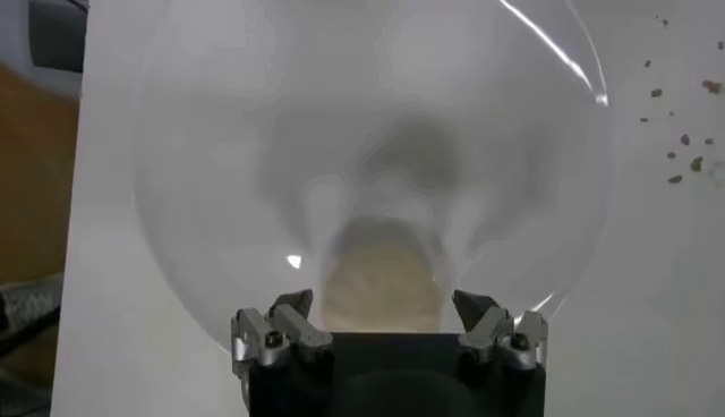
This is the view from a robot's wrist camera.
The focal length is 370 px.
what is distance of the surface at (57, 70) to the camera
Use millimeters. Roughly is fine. about 746 mm
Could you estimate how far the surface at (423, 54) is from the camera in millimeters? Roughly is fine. about 251 mm
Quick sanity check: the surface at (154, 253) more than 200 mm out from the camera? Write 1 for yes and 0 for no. 1
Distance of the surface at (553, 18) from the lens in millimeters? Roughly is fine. about 239 mm
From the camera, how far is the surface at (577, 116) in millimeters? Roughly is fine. about 252 mm
